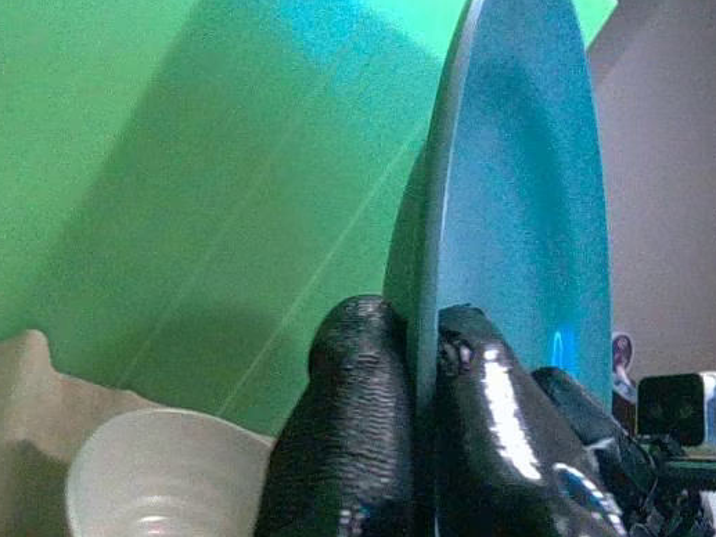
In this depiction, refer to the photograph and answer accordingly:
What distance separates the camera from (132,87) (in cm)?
34.9

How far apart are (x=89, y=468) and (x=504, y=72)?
9.59 inches

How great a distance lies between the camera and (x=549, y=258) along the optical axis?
8.70 inches

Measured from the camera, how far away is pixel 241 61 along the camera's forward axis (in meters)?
0.370

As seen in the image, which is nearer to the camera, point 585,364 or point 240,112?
point 585,364

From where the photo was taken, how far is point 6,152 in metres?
0.334

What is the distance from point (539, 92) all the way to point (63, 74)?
28.3 cm

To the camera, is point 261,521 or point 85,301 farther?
point 85,301

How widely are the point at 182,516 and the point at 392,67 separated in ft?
1.085

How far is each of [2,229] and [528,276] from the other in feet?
1.044

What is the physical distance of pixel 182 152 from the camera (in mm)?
377

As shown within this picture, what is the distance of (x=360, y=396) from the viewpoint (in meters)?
0.066

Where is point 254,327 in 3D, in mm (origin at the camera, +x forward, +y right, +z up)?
(450, -83, -47)

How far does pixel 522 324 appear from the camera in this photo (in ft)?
0.677

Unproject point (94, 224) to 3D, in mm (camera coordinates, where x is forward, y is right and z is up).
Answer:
(372, -173, 29)

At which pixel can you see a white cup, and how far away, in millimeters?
(158, 522), 310 millimeters

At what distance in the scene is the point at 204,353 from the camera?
44.2cm

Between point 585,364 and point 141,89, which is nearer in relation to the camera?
point 585,364
